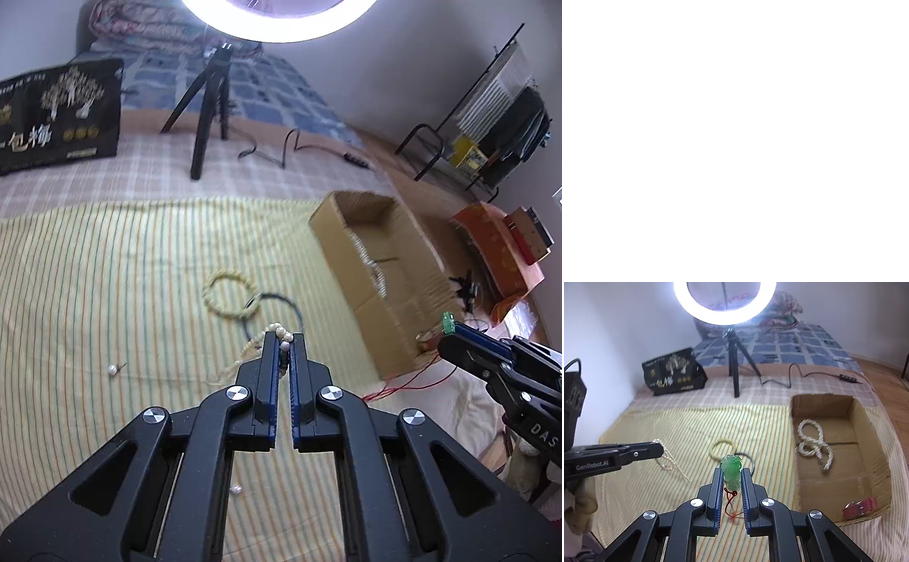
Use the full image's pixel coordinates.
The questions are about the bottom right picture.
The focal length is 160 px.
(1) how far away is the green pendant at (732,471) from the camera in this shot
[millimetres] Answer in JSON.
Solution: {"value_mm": 117}
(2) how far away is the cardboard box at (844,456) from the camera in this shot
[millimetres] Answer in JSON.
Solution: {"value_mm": 257}
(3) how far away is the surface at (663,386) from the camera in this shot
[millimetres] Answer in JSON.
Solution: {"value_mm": 531}
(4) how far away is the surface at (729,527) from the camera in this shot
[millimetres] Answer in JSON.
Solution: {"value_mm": 216}
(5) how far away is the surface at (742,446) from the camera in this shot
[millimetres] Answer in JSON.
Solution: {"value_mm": 328}
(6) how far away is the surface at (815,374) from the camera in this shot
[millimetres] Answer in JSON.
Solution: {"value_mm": 483}
